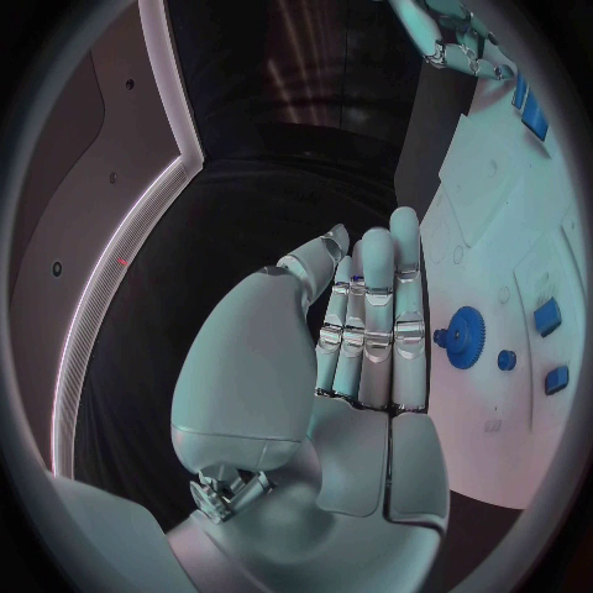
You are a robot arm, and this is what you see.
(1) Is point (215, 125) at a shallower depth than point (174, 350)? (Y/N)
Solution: N
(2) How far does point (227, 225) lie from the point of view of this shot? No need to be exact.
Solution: approximately 884 mm
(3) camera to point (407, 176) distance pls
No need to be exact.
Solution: approximately 453 mm
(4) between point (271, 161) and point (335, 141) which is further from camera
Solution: point (271, 161)
